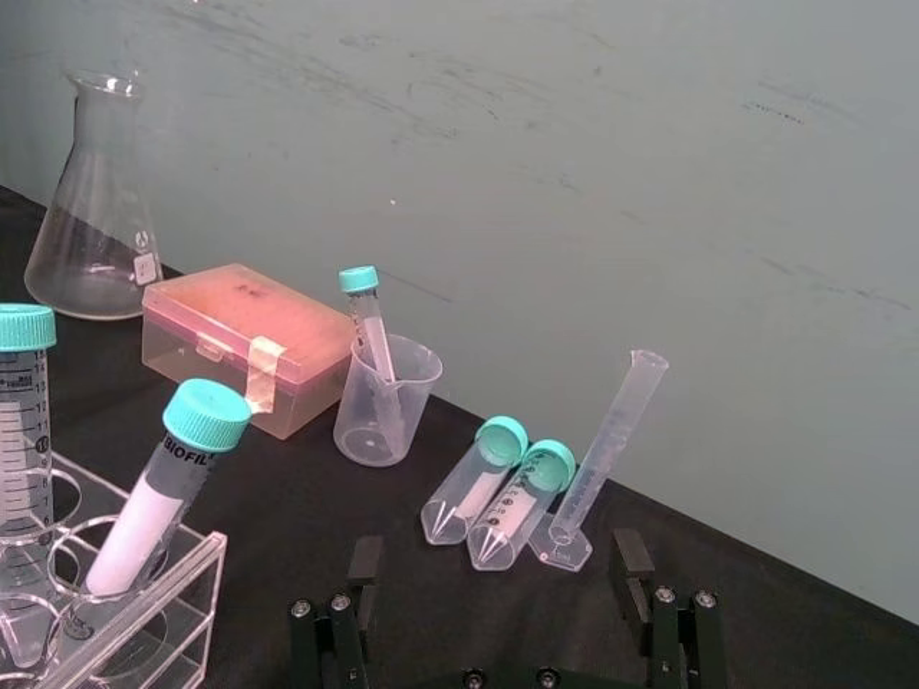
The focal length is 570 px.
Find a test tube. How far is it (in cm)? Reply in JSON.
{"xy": [474, 481], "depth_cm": 34.6}
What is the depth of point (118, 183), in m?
0.37
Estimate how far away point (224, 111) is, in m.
0.74
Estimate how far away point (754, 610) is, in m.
0.34
